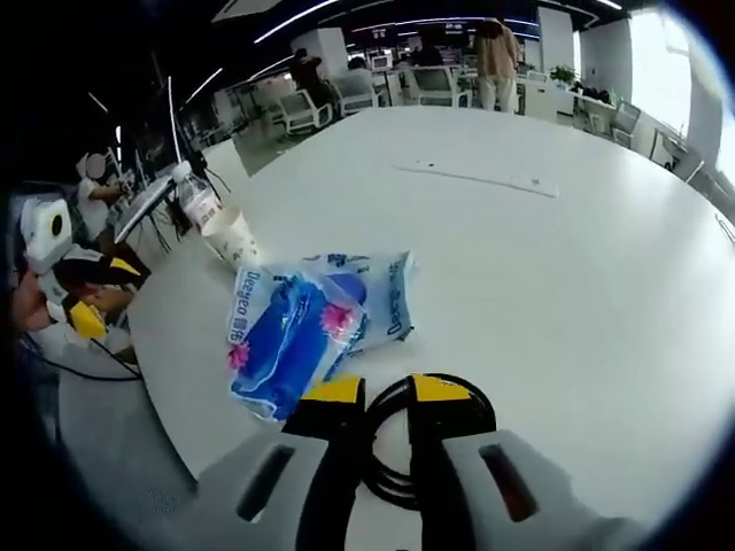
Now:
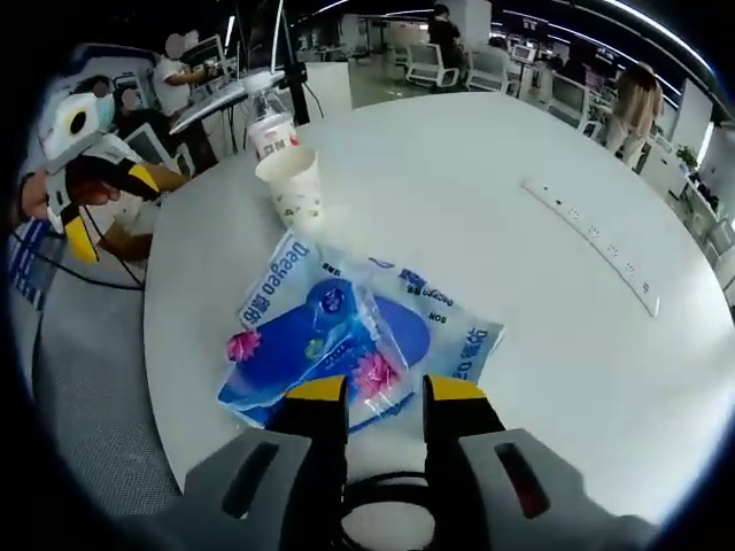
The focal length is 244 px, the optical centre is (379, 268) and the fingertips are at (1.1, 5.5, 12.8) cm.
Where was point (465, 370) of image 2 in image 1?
[396, 299]
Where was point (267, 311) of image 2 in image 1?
[246, 326]
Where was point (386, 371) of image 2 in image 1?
[342, 313]
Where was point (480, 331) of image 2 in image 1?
[396, 263]
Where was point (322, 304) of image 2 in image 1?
[282, 297]
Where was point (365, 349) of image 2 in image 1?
[321, 306]
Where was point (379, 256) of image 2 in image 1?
[308, 255]
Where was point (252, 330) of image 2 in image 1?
[240, 343]
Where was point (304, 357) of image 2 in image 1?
[281, 331]
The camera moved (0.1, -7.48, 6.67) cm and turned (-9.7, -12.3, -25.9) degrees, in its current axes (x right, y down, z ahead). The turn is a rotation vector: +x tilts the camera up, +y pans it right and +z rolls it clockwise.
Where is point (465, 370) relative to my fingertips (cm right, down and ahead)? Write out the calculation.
In image 1: (396, 299)
Lens distortion: too large to triangulate
Depth ≈ 15.0 cm
Right of the camera ≈ 6.0 cm
Down from the camera ≈ 7.0 cm
Offset = (right, down, depth) − fingertips = (6.0, 7.0, 15.0) − (1.1, 5.5, 12.8) = (4.9, 1.5, 2.2) cm
If I closed now, would that point be between the fingertips? no
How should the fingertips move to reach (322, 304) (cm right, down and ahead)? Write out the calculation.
In image 1: (282, 297)
Lens distortion: small
With the camera's turn undone = (282, 297) rotated by (9.7, 12.3, 25.9) degrees = (343, 225)
Parallax in y = 225 − 304 = -79 px
Pixels from centre = 225 − 268 = -43 px
Depth = (focal length × move down − pixels from centre × move ahead) ÷ parallax = (244 × (-7.48) − (-43) × 6.67) ÷ (-79) = (-1825.12 − (-286.81)) ÷ (-79) = -1538.31 ÷ (-79) = 19.5 cm
Right of the camera ≈ -4.7 cm
Down from the camera ≈ 3.0 cm
Offset = (right, down, depth) − fingertips = (-4.7, 3.0, 19.5) − (1.1, 5.5, 12.8) = (-5.8, -2.5, 6.7) cm
If I closed now, would that point be between the fingertips? no
